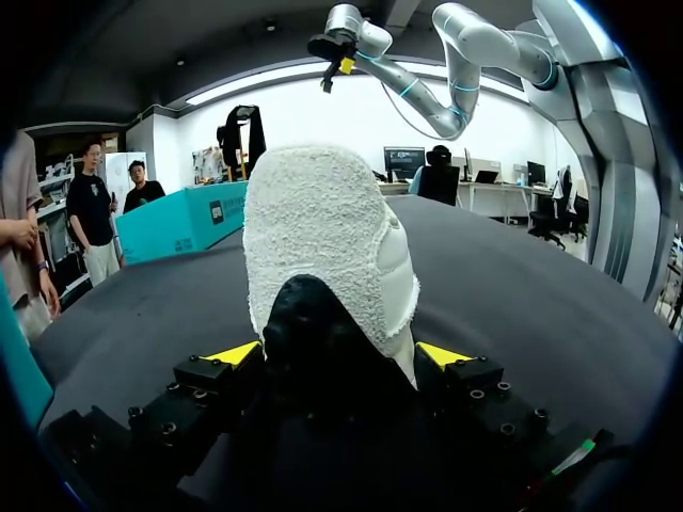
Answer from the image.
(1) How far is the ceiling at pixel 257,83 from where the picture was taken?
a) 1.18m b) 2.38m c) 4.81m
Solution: b
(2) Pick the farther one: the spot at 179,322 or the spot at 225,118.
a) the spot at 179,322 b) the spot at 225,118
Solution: b
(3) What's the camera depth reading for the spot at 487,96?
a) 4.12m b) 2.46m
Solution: b
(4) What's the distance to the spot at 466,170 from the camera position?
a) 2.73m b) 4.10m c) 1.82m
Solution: a
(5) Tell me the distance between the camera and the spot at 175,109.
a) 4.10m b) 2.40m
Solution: b
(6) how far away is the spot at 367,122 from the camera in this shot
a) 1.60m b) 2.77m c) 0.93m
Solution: b
